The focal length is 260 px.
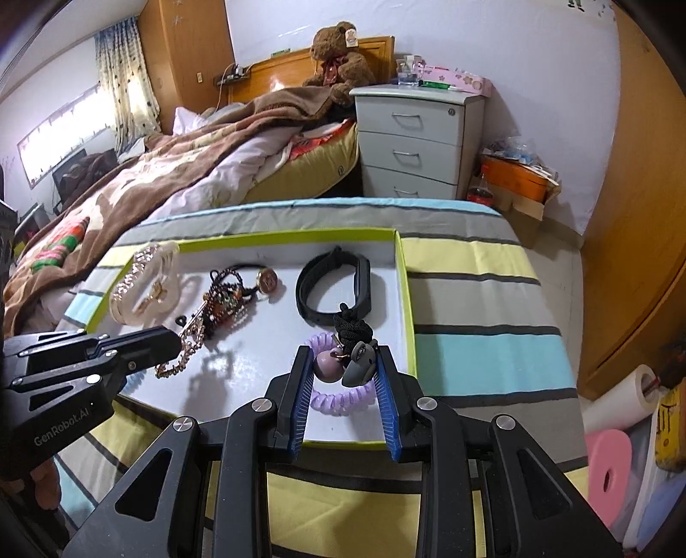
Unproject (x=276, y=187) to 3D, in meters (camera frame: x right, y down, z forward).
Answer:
(-0.194, -0.305, 0.741)

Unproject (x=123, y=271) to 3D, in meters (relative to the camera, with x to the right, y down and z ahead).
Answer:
(-0.231, -0.018, 0.210)

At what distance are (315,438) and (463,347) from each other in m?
0.11

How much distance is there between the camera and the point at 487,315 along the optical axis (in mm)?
170

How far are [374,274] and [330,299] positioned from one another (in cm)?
4.1

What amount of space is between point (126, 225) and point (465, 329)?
690mm

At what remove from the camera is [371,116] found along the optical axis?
0.76 metres

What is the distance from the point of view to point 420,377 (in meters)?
0.15

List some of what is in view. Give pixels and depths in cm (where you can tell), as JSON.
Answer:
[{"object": "gold rhinestone chain", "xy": [188, 338]}, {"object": "striped cloth", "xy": [471, 343], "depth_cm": 15.8}]

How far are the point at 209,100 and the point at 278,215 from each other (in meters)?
2.06

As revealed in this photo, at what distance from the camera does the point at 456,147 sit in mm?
677

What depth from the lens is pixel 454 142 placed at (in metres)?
0.67

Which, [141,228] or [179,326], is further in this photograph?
[141,228]

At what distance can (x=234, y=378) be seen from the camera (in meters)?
0.16

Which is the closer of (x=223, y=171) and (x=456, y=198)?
(x=223, y=171)

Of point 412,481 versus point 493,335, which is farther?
point 493,335

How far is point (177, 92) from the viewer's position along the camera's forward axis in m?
1.28

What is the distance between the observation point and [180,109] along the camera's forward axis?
1.35 m
